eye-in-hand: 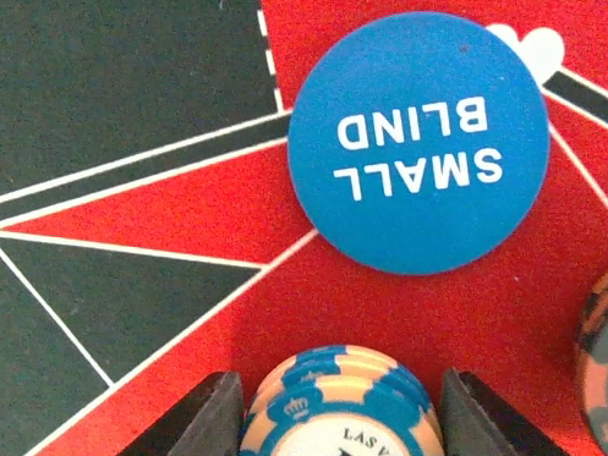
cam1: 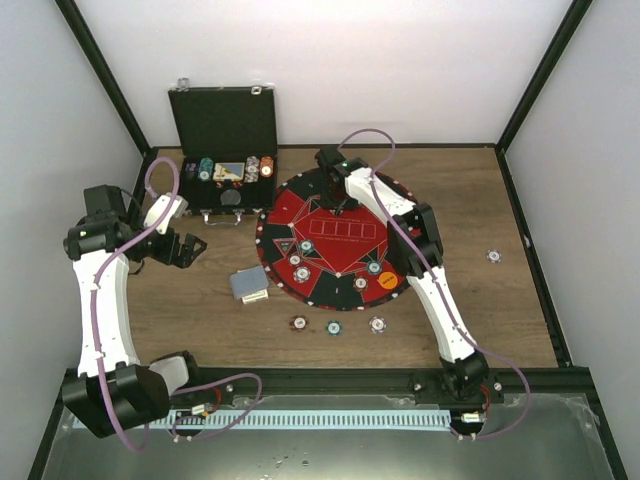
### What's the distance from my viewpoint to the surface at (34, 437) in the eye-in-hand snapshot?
0.108 metres

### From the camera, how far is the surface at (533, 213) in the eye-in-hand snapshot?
0.090 metres

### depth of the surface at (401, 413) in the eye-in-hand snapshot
0.084 metres

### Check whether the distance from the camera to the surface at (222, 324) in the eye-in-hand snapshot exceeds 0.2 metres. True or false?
False

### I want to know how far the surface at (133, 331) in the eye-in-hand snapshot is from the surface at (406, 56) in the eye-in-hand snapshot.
0.078 metres

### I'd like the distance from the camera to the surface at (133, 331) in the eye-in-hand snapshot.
0.102 metres

